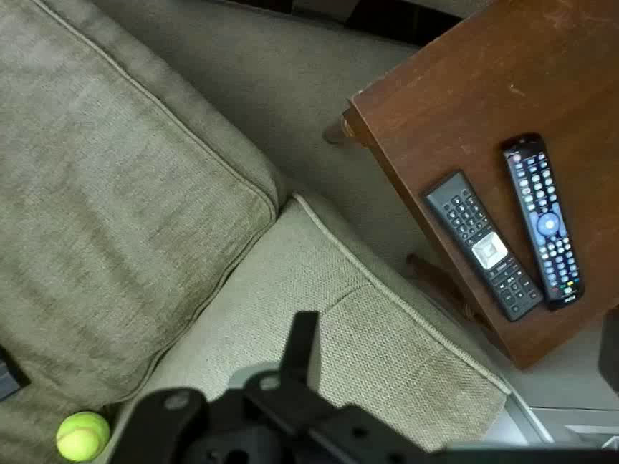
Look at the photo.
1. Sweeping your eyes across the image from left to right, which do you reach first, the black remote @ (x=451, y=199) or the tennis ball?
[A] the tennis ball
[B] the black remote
A
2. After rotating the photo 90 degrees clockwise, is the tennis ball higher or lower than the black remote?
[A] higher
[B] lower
A
